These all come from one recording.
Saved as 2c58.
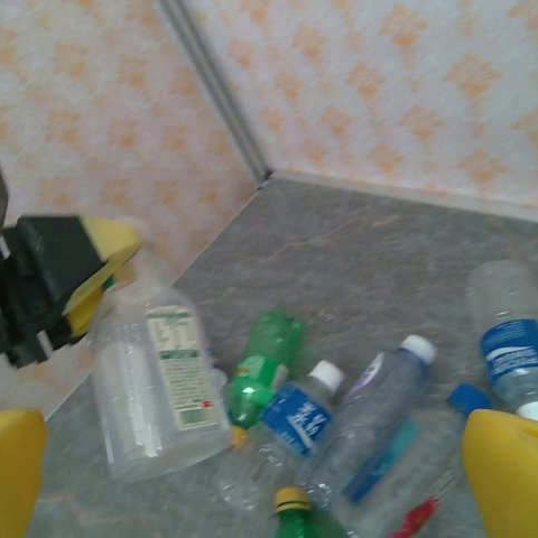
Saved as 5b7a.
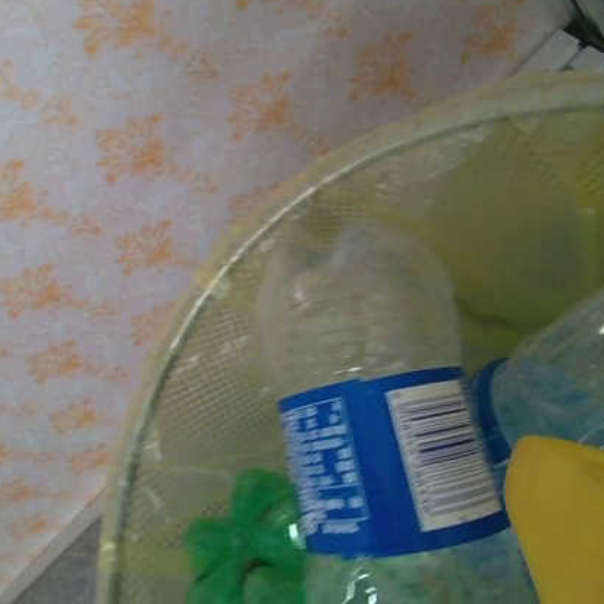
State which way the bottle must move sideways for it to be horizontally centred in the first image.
Right
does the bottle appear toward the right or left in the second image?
Right
